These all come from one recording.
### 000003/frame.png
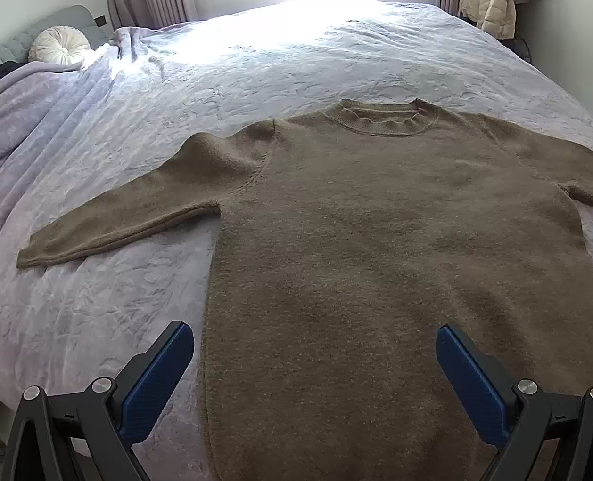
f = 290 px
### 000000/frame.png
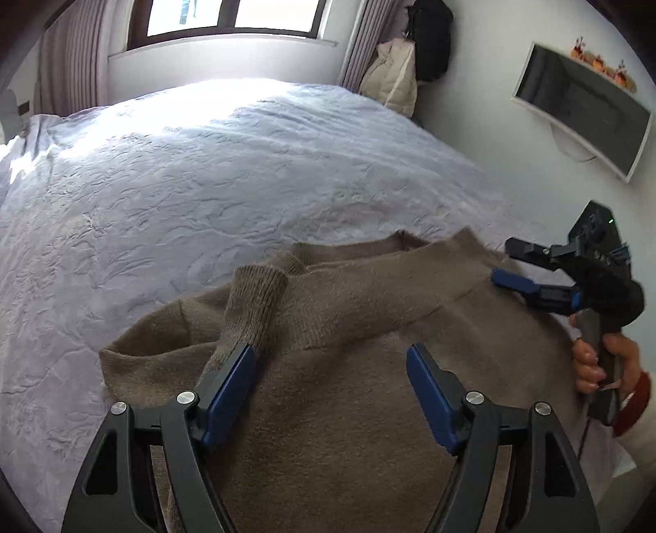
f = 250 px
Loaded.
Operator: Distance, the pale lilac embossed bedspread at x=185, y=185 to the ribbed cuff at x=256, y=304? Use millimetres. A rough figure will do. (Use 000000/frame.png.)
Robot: 235mm
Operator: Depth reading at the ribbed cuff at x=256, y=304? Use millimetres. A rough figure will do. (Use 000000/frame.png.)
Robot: 162mm
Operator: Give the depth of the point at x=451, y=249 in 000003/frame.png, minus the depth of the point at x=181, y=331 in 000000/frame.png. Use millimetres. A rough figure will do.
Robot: 80mm
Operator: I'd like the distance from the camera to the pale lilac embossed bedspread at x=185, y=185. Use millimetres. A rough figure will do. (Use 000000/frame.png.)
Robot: 281mm
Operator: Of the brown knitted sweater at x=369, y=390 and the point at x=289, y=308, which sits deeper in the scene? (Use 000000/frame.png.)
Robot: The point at x=289, y=308
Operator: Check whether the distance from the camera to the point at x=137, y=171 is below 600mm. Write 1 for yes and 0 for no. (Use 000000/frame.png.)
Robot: 1
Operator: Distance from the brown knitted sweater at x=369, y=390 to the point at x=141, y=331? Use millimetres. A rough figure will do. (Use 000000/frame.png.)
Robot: 169mm
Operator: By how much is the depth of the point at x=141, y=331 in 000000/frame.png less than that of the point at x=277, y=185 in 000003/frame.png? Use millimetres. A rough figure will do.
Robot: 179mm
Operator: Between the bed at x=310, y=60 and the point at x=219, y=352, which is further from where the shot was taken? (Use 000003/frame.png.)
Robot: The bed at x=310, y=60
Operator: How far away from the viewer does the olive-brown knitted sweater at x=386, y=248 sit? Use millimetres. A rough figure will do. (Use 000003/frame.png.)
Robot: 251mm
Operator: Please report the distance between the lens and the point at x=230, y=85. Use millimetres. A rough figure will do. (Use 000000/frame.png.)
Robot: 743mm
